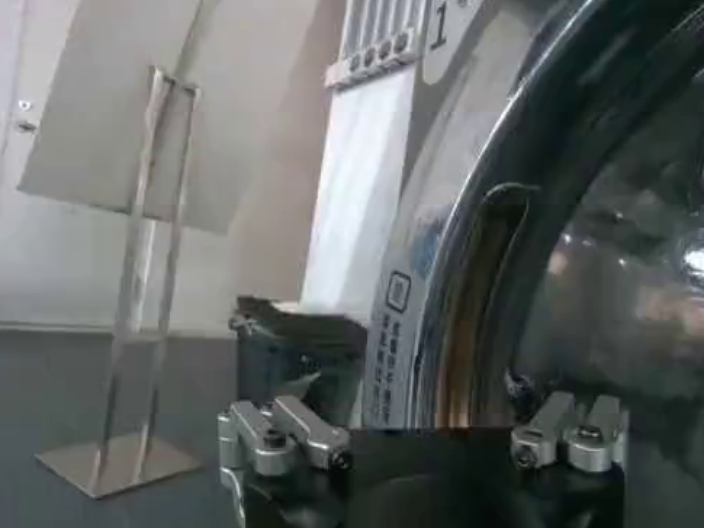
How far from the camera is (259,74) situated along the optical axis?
1238 millimetres

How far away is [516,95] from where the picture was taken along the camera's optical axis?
0.23m

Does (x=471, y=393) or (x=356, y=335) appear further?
(x=356, y=335)

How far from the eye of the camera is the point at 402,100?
138.1cm

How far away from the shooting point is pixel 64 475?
1.07 metres

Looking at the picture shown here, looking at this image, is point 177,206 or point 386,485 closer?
point 386,485

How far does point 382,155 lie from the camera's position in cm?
139.8

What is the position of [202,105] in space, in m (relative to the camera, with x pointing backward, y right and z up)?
(-1.163, -0.346, 0.370)

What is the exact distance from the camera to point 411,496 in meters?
0.12

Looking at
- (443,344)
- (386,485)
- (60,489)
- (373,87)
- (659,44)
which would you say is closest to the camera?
(386,485)

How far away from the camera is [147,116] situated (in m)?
1.08

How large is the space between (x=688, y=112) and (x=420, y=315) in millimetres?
162

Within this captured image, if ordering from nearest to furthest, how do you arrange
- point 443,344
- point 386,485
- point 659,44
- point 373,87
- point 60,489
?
point 386,485, point 659,44, point 443,344, point 60,489, point 373,87

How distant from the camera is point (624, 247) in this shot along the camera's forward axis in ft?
0.72

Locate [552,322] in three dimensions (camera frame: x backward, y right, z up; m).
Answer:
(-0.246, 0.106, -0.031)

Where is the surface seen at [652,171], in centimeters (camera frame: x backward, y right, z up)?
(-21.1, 13.9, 4.3)

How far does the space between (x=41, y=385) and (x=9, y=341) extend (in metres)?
0.65

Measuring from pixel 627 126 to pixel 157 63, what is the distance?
3.549 feet

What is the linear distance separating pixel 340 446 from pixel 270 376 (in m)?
1.10

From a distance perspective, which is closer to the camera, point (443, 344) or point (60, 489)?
point (443, 344)

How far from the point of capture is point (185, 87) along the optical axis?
3.701 ft

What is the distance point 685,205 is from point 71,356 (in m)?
2.27

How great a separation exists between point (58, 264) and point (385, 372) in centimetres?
256.3
